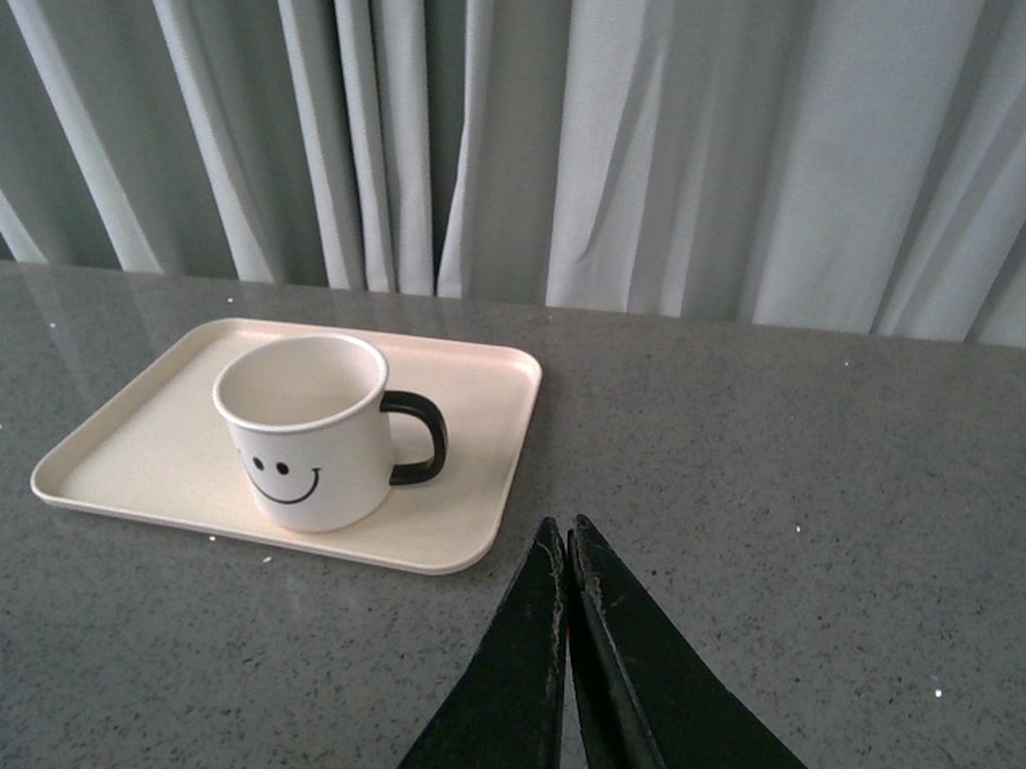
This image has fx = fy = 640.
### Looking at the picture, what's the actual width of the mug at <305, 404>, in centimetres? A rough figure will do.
10

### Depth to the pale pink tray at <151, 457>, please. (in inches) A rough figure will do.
17

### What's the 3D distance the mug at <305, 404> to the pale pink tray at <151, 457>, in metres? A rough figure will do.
0.13

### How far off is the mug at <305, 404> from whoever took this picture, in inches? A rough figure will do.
16

